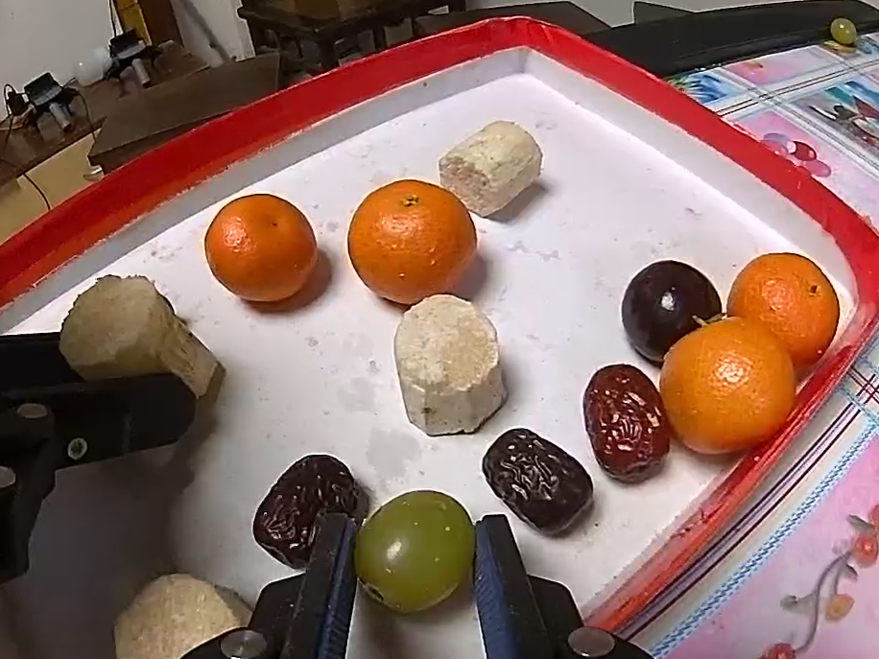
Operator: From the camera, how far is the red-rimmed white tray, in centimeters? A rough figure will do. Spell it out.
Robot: Twenty-one centimetres.
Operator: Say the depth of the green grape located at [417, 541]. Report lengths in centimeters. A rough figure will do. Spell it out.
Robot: Eleven centimetres.
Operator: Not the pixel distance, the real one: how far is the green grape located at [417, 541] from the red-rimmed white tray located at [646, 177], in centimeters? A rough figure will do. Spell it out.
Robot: Seventeen centimetres.
